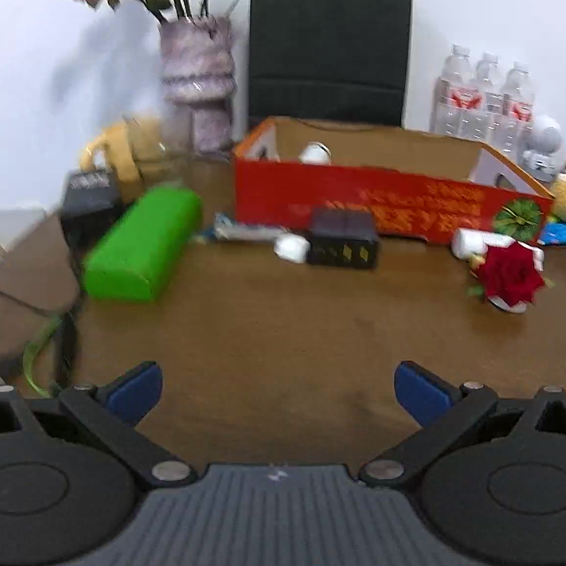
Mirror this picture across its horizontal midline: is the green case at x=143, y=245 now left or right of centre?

Left

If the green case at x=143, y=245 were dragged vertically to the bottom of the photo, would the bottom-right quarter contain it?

No

